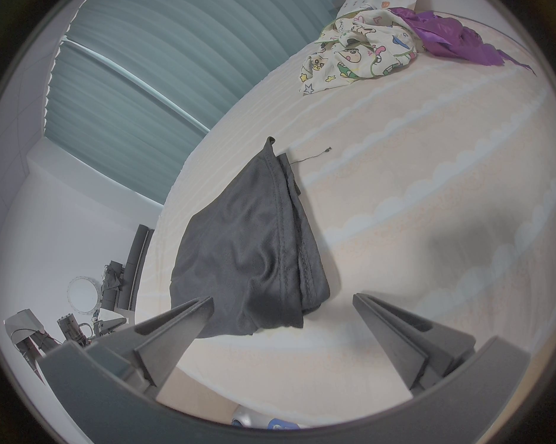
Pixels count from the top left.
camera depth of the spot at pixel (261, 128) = 13.2 inches.
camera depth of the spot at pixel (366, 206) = 4.6 inches.
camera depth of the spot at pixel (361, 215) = 4.5 inches.
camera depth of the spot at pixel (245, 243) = 6.3 inches.
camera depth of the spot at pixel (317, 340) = 3.7 inches.
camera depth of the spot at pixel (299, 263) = 4.9 inches.
